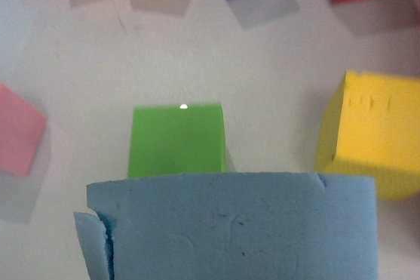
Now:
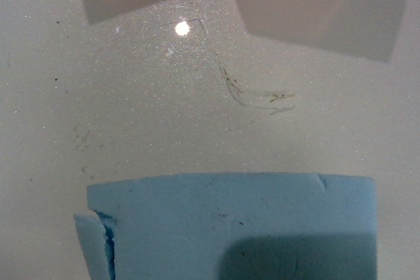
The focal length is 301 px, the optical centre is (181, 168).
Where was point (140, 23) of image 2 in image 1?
[91, 7]
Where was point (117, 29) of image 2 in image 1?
[81, 9]
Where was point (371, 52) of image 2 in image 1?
[179, 14]
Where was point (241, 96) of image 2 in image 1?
[126, 30]
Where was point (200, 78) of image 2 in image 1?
[111, 25]
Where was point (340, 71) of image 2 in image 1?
[166, 21]
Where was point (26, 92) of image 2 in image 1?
[37, 33]
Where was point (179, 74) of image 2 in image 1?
[103, 24]
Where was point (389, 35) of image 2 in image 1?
[186, 8]
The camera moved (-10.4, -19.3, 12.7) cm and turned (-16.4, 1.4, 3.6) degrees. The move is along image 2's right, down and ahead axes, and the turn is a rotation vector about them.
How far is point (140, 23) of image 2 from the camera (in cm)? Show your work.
In image 1: (91, 7)
Lens distortion: small
With the camera's turn undone = (91, 7) rotated by (16.4, -1.4, -3.6) degrees = (45, -122)
Shift in y = -122 - 23 = -145 px
Pixels from centre = -122 - 168 = -290 px
Depth = (focal length * move down - pixels from centre * move ahead) / shift = (301 * (-19.3) - (-290) * 12.7) / (-145) = (-5809.3 - (-3683)) / (-145) = -2126.3 / (-145) = 14.7 cm
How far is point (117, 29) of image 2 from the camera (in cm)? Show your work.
In image 1: (81, 9)
Lens distortion: small
With the camera's turn undone = (81, 9) rotated by (16.4, -1.4, -3.6) degrees = (33, -118)
Shift in y = -118 - 29 = -147 px
Pixels from centre = -118 - 168 = -286 px
Depth = (focal length * move down - pixels from centre * move ahead) / shift = (301 * (-19.3) - (-286) * 12.7) / (-147) = (-5809.3 - (-3632.2)) / (-147) = -2177.1 / (-147) = 14.8 cm
